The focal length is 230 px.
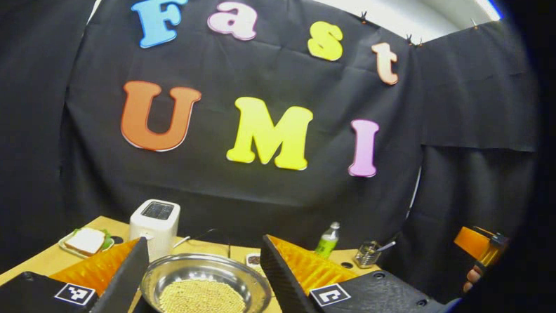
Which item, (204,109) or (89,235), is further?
(204,109)

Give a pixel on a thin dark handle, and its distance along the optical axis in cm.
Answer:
(229, 250), 73.4 cm

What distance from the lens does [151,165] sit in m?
0.753

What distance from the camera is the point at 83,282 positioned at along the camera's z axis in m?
0.056

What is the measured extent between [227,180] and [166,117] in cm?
36.7

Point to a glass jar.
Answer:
(368,254)

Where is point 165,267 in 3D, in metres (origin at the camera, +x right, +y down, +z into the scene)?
(-0.226, 0.289, 0.395)

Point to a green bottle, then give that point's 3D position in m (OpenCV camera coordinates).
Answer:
(328, 240), at (0.185, 0.312, 0.697)

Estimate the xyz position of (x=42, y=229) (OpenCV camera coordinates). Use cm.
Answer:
(-88.0, 37.1, 46.5)

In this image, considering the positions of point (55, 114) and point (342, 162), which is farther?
point (342, 162)

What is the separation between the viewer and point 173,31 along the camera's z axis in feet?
2.342

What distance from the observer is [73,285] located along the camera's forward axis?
46mm

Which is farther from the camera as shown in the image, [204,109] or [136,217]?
[204,109]

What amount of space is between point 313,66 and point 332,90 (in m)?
0.149

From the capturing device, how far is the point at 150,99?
717 mm

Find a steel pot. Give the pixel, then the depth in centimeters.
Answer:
(205,289), 41.4 centimeters

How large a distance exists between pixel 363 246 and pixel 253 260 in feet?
1.429

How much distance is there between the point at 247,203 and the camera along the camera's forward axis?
2.937ft

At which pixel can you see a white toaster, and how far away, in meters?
(156, 222), 0.511 meters

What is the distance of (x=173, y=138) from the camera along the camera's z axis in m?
0.770

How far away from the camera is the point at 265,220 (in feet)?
3.046

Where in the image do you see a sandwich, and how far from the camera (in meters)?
(85, 240), 0.414 meters

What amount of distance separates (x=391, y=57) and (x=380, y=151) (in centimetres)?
61.3
